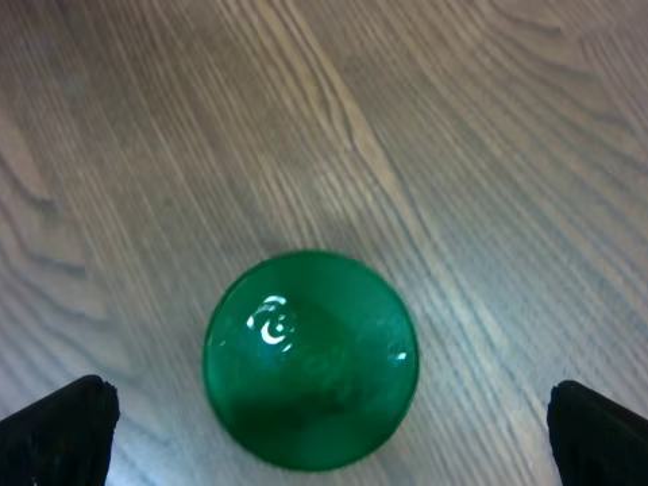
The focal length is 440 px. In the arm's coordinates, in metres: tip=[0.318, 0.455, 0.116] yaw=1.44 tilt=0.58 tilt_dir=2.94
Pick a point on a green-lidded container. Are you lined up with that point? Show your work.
Green-lidded container: pixel (312, 350)
Spot straight below the gripper: (334, 376)
Offset right in the image ≈ -0.006 m
Offset up in the image ≈ 0.007 m
Image right, in the arm's axes = (cos(yaw), sin(yaw)) = (cos(1.44), sin(1.44)) = (0.130, 0.991)
Image up, in the arm's axes = (-sin(yaw), cos(yaw)) = (-0.991, 0.130)
Move = offset right * image right + offset up * image up = -0.006 * (0.130, 0.991) + 0.007 * (-0.991, 0.130) = (-0.008, -0.005) m
Target = tip + move = (0.318, 0.455) + (-0.008, -0.005) = (0.310, 0.450) m
Length of the move = sqrt((-0.008)^2 + (-0.005)^2) = 0.009 m
Lined up (within 0.02 m)? 0.009 < 0.02, so yes
